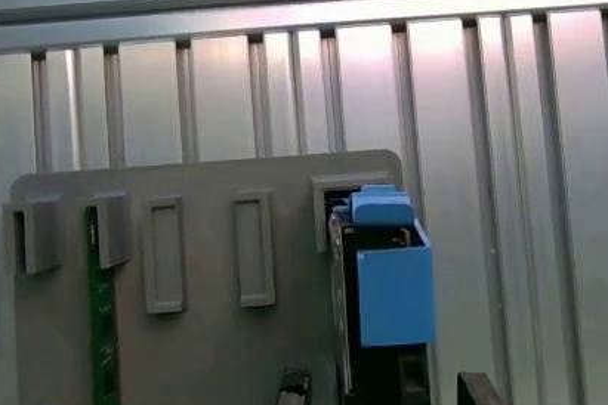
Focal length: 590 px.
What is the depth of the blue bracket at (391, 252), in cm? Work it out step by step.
True span ≈ 4.4 cm
Edges: (386, 185), (400, 344)
Span in the image = sqrt((400 - 386)^2 + (344 - 185)^2) = 160 px
Distance from the camera = focal length * true span / span in the image = 590 * 4.4 / 160 = 16.2 cm
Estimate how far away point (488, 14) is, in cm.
32.7
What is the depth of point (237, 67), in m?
0.320
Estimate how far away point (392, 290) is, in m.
0.159
